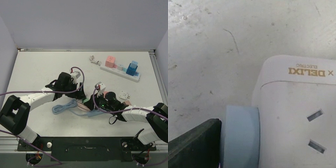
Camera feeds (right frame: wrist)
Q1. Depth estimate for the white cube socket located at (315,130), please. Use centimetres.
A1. Around 11.7 centimetres.

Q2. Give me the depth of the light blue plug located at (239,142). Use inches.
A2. The light blue plug located at (239,142) sits about 4.8 inches away.

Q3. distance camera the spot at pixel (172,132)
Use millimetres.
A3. The camera is 198 millimetres from the spot at pixel (172,132).

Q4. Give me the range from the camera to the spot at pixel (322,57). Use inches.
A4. That's 8.6 inches.

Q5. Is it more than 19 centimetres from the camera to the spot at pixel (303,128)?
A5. Nope.

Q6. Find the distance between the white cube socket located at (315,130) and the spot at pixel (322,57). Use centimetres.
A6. It's about 11.3 centimetres.

